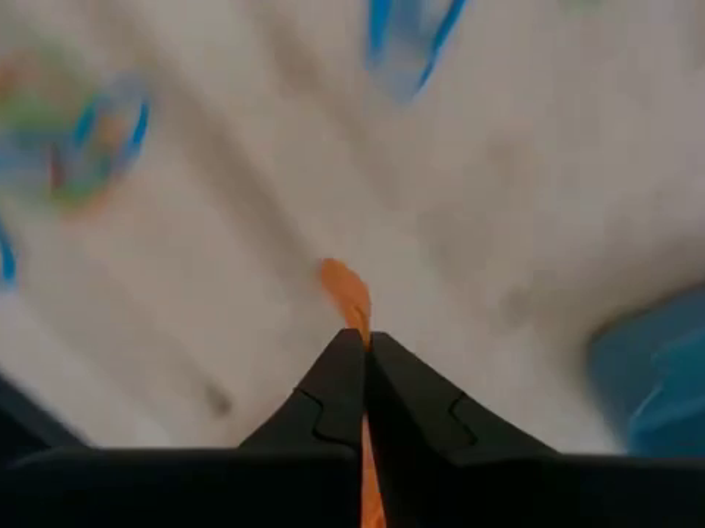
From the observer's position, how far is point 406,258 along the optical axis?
0.241 m

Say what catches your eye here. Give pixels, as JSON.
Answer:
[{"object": "orange band", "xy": [348, 299]}]

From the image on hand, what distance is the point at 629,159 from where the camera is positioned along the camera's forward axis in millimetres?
230

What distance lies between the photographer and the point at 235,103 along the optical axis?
0.660 ft

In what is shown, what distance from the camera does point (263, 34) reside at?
0.191m

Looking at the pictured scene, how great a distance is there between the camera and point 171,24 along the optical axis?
0.610 ft

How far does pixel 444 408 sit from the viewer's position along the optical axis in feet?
0.228

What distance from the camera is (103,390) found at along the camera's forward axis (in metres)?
0.260

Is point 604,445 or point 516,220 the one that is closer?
point 516,220

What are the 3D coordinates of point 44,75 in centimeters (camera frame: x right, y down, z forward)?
(-12.8, -7.8, 18.8)

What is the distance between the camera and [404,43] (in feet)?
0.647

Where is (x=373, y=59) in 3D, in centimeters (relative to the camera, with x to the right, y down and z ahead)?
(0.9, -8.6, 19.9)

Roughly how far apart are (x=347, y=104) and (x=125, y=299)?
14.7 cm

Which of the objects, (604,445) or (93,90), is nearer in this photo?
(93,90)

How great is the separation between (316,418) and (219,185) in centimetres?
17.2

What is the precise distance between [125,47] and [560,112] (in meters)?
0.189

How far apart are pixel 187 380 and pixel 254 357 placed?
0.137 feet
